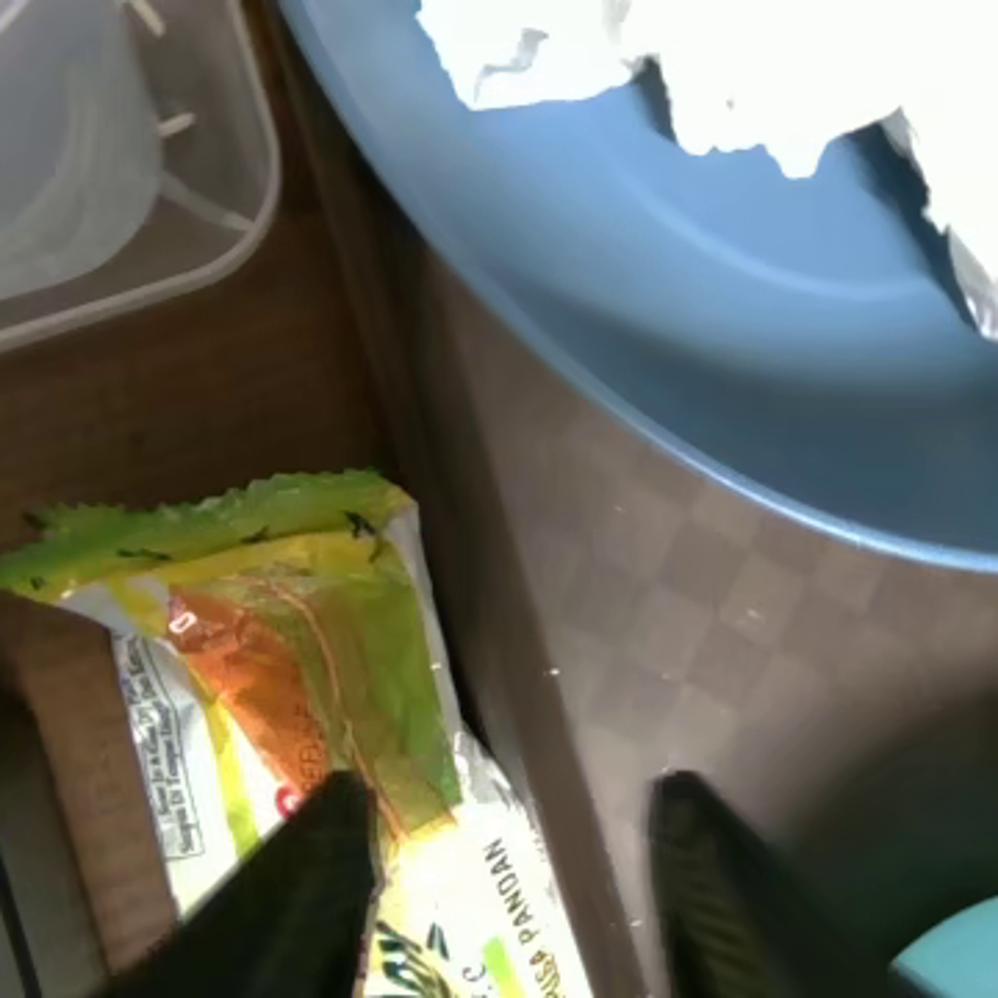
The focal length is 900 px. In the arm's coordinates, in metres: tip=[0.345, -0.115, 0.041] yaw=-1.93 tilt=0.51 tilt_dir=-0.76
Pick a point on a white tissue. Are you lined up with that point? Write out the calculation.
White tissue: pixel (791, 70)
Where the gripper would land: (460, 760)
Offset right in the picture ≈ 0.045 m
Offset up in the picture ≈ 0.095 m
Picture right, in the arm's axes = (cos(yaw), sin(yaw)) = (cos(-1.93), sin(-1.93)) = (-0.352, -0.936)
Picture up, in the arm's axes = (-sin(yaw), cos(yaw)) = (0.936, -0.352)
Move = offset right * picture right + offset up * picture up = 0.045 * (-0.352, -0.936) + 0.095 * (0.936, -0.352) = (0.073, -0.076) m
New position = tip + move = (0.345, -0.115) + (0.073, -0.076) = (0.418, -0.191) m
Distance to move = sqrt(0.073^2 + (-0.076)^2) = 0.105 m
Lined up (within 0.02 m)? 0.105 >= 0.02, so no
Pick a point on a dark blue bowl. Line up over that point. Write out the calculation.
Dark blue bowl: pixel (730, 295)
Where the gripper would land: (460, 760)
Offset right in the picture ≈ 0.047 m
Offset up in the picture ≈ 0.068 m
Picture right, in the arm's axes = (cos(yaw), sin(yaw)) = (cos(-1.93), sin(-1.93)) = (-0.352, -0.936)
Picture up, in the arm's axes = (-sin(yaw), cos(yaw)) = (0.936, -0.352)
Move = offset right * picture right + offset up * picture up = 0.047 * (-0.352, -0.936) + 0.068 * (0.936, -0.352) = (0.047, -0.068) m
New position = tip + move = (0.345, -0.115) + (0.047, -0.068) = (0.392, -0.183) m
Distance to move = sqrt(0.047^2 + (-0.068)^2) = 0.083 m
Already lined up (within 0.02 m)? 0.083 >= 0.02, so no
